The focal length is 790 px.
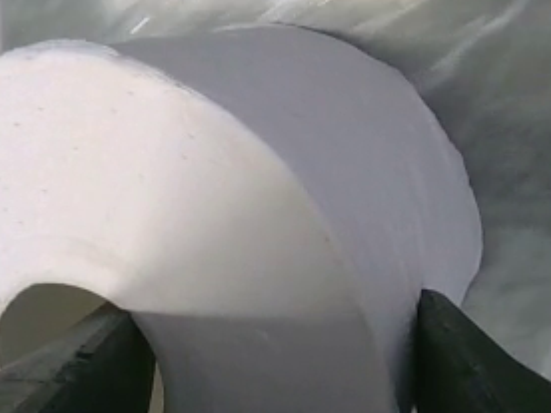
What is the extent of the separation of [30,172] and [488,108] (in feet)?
0.399

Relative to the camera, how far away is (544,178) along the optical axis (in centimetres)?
20.0

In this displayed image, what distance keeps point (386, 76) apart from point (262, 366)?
0.098 metres

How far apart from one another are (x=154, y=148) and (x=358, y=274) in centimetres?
3.5

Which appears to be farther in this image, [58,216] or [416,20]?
[416,20]

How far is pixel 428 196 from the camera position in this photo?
168mm

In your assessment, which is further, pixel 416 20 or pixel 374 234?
pixel 416 20

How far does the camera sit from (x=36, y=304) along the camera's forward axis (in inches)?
5.31

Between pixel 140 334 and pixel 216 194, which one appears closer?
pixel 216 194

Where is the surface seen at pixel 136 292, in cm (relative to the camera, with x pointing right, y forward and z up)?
(-2.2, 12.5, -1.4)

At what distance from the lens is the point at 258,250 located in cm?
11.6

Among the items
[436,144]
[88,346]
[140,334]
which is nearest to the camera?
[88,346]

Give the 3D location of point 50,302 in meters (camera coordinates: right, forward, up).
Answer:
(-0.038, 0.134, -0.016)

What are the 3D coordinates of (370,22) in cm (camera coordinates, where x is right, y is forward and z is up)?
(2.5, 20.6, 4.8)

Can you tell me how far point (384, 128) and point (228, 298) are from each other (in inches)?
2.39

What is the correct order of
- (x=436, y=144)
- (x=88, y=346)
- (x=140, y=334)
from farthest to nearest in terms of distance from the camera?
(x=436, y=144) → (x=140, y=334) → (x=88, y=346)

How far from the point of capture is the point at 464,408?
9.8cm

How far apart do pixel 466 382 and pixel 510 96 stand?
11.7 centimetres

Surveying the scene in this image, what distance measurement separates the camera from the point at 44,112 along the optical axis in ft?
0.398

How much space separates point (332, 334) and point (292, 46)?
0.085 meters

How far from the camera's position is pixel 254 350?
0.397 feet

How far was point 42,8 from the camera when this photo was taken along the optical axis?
23.8 centimetres

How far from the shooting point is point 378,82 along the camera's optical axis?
7.38 inches
